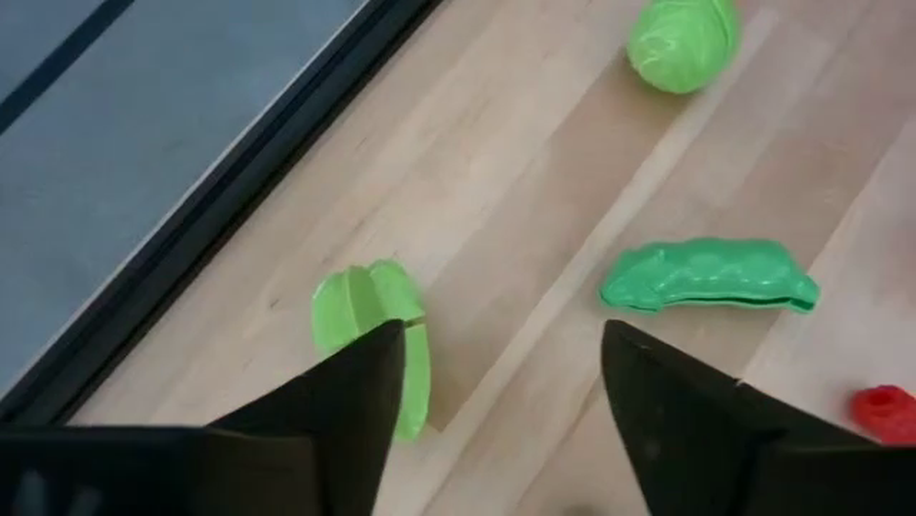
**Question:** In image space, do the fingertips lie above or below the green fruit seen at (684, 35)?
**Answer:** The fingertips appear below the green fruit seen at (684, 35) in the image.

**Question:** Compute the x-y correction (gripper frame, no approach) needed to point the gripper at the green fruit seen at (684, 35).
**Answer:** That's 9.3 centimeters right and 8.2 centimeters up.

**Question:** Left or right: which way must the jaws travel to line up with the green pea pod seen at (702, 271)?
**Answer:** For the green pea pod seen at (702, 271), it's right.

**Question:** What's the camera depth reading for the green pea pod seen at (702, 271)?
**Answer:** Looks like 19.8 centimeters.

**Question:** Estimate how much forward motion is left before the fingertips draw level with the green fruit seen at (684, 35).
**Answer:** The green fruit seen at (684, 35) is 14.2 centimeters ahead.

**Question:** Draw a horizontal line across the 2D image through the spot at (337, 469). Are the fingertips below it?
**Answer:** No.

